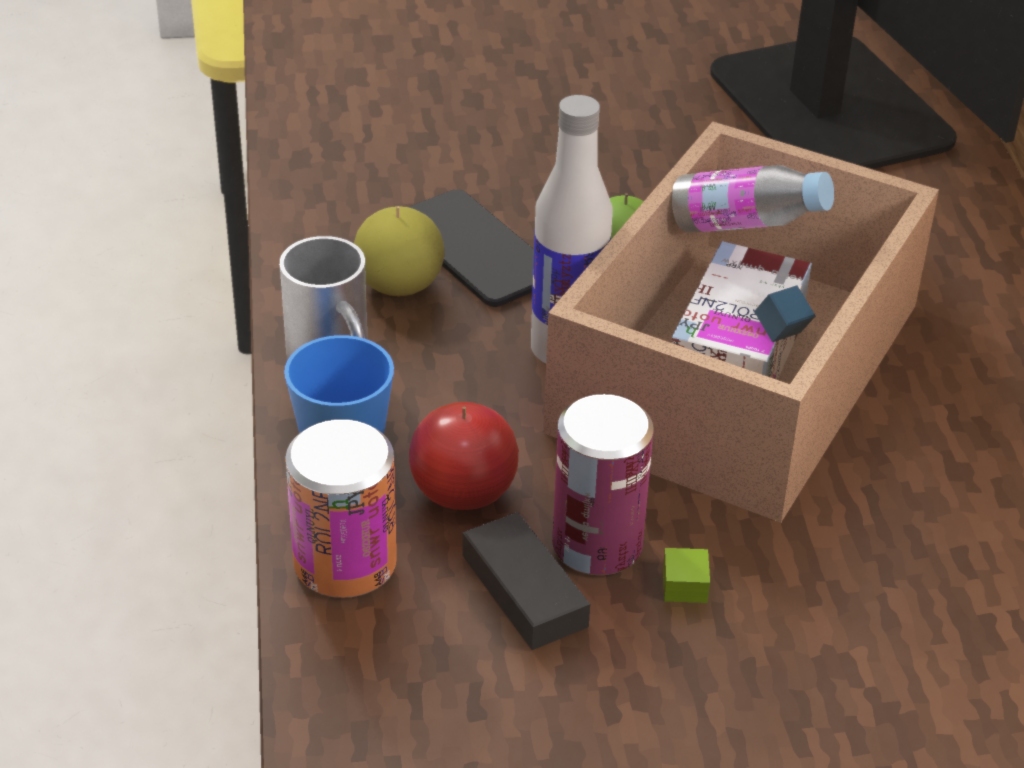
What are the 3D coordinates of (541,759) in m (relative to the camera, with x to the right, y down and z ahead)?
(0.019, 0.245, 1.242)

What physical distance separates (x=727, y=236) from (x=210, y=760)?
33.71 inches

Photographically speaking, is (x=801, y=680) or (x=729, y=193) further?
(x=729, y=193)

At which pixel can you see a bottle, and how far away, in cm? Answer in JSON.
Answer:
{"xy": [748, 198], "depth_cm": 148.8}

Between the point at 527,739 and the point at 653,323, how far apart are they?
450 mm

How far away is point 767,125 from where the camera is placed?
5.926 ft

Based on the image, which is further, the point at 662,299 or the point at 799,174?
the point at 662,299

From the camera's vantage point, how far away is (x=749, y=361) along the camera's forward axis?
145.6cm

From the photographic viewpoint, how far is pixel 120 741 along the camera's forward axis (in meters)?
2.090

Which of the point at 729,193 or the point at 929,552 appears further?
the point at 729,193

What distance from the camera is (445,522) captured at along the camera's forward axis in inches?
55.35

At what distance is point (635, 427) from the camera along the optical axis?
130.7cm

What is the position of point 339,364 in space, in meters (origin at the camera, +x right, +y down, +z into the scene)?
(-0.131, -0.015, 1.439)

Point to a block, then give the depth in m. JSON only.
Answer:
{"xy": [686, 575], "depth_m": 1.341}

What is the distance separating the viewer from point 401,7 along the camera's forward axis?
1981mm

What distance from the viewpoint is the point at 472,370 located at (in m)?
1.539

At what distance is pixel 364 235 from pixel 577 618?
421mm

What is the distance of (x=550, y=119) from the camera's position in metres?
1.824

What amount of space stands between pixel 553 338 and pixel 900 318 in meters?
0.330
